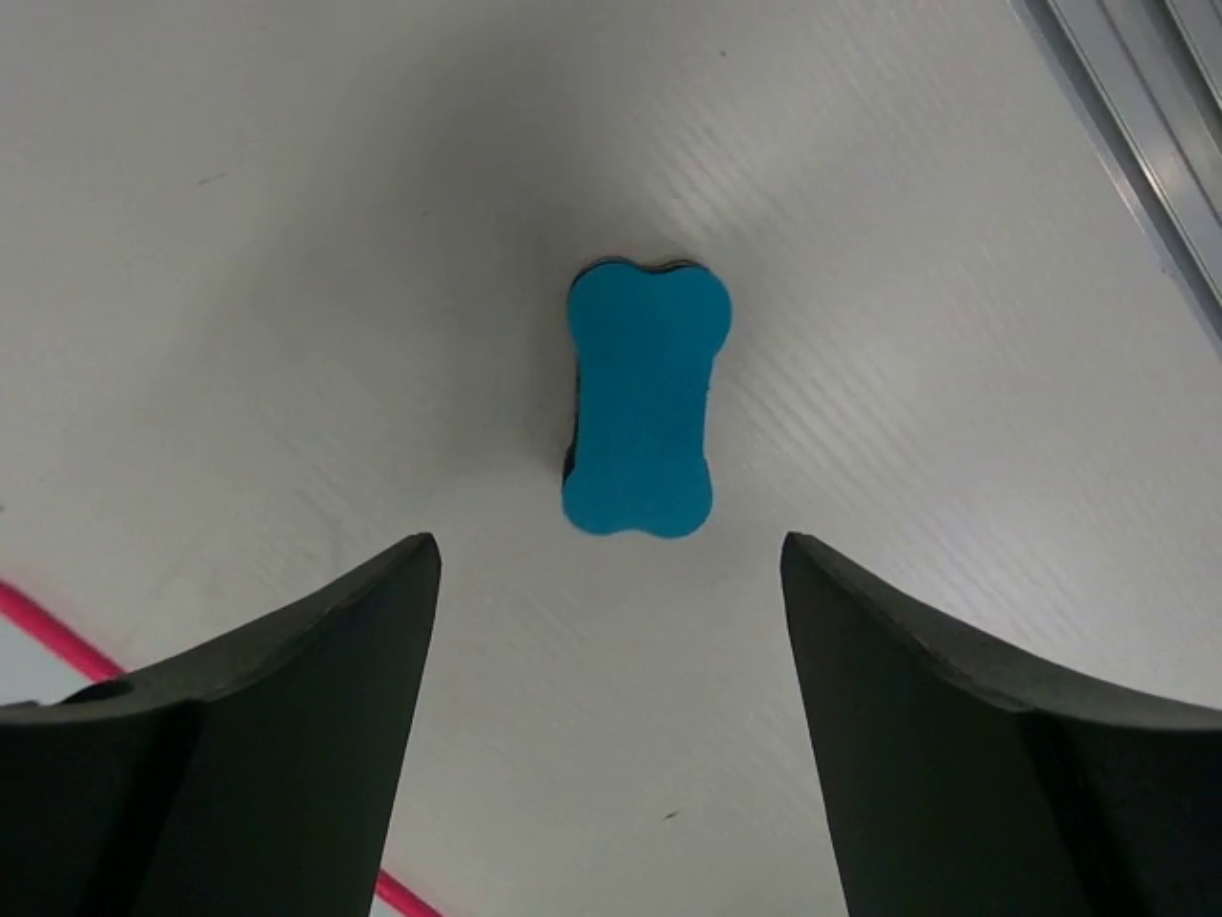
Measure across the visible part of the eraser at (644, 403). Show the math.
True span ≈ 6.9 cm
Edges: (638, 530), (652, 265)
Span in the image = √((652 − 638)² + (530 − 265)²) = 265 px
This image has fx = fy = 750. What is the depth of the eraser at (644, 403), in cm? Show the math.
Depth = focal length × true span ÷ span in the image = 750 × 6.9 ÷ 265 = 19.5 cm
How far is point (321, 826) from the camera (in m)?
0.093
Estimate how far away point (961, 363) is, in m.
0.198
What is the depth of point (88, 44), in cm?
16.9
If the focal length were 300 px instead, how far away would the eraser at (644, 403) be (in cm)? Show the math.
Depth = focal length × true span ÷ span in the image = 300 × 6.9 ÷ 265 = 7.8 cm
